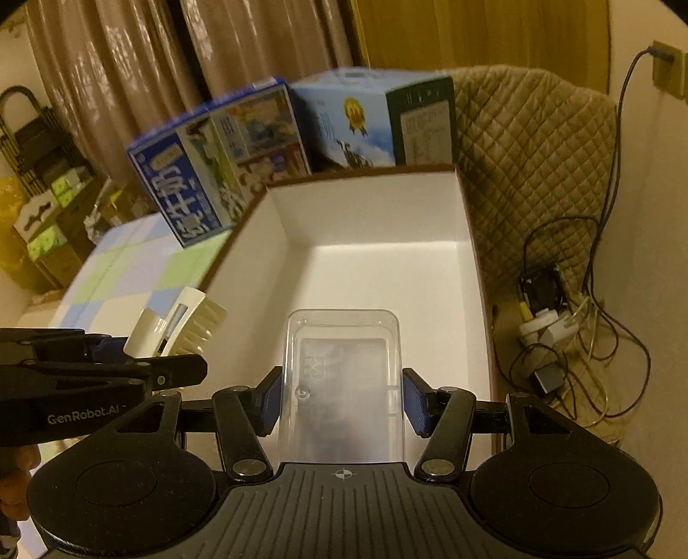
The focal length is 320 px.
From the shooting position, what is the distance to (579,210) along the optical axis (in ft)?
1.742

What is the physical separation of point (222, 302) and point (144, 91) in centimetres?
162.7

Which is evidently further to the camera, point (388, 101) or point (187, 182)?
point (187, 182)

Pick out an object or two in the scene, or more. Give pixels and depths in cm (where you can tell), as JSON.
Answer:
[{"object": "clear plastic case", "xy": [342, 387]}, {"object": "quilted chair cover", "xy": [528, 171], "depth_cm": 51.5}, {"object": "clip", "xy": [185, 318], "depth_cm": 17.6}]

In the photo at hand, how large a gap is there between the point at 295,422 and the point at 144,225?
77.6 centimetres

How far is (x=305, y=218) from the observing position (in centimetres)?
43.4

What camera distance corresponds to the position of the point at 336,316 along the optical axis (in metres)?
0.147

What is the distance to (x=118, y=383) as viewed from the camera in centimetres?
10.8

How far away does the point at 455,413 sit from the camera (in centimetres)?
8.1

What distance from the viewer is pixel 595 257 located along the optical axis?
59.7 cm

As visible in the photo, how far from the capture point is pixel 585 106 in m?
0.392

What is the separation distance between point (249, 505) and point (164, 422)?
0.119ft

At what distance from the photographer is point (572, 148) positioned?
1.500ft

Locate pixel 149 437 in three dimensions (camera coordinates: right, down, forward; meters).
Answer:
(-0.045, 0.033, 0.060)

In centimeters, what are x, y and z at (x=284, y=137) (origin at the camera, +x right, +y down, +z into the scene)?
(-9.5, -26.2, 47.6)

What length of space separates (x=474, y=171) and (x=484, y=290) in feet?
1.322

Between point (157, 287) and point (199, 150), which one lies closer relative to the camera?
point (199, 150)

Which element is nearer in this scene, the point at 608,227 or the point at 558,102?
the point at 558,102
